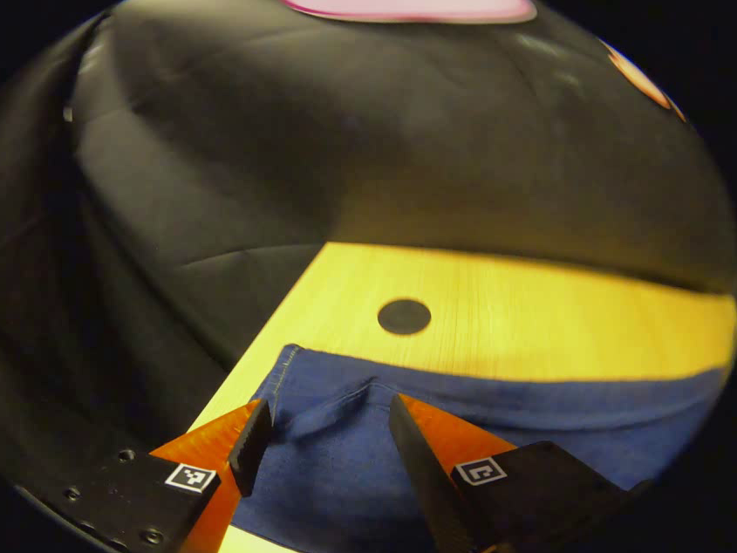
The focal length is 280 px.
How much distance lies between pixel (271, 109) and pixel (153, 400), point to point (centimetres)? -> 59.1 cm
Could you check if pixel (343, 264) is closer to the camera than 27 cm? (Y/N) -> N
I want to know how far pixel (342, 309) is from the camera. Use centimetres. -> 28.2 cm
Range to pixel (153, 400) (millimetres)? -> 367 mm
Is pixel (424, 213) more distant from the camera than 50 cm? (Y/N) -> N
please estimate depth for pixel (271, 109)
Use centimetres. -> 25.5 cm
